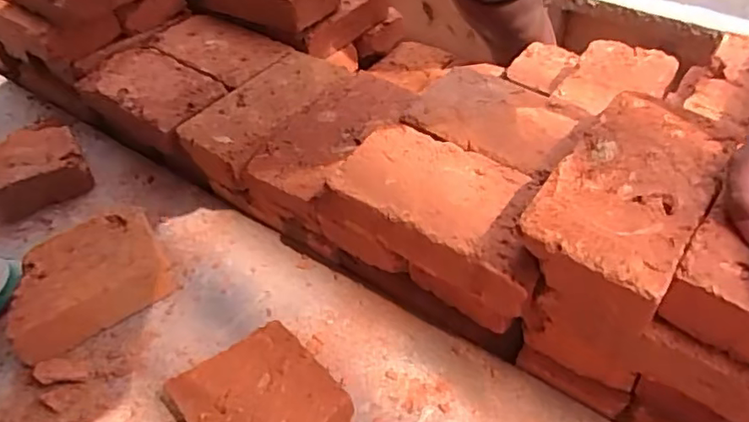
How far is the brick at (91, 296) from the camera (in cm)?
60.7
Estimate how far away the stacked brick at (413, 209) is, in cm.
53.6
